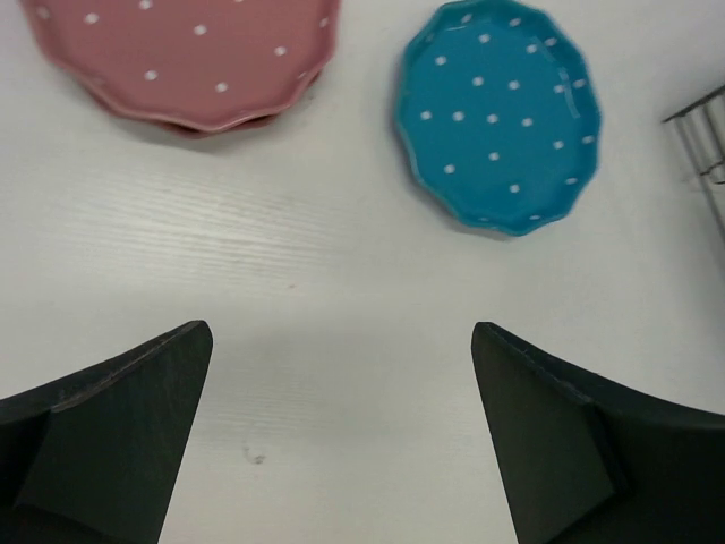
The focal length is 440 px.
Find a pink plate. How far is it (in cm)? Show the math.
Position in the image: (199, 65)
Edges: (60, 65), (323, 65)
Apparent size = 323 - 60 = 263 px
True size ~ 15.6 cm
Depth = focal length * true size / apparent size = 440 * 15.6 / 263 = 26.1 cm
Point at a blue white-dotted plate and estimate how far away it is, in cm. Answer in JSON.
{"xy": [500, 118], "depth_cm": 37.2}
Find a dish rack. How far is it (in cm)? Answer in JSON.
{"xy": [698, 124], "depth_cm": 45.3}
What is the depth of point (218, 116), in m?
0.28
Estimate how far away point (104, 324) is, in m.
0.29
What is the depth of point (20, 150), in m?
0.28
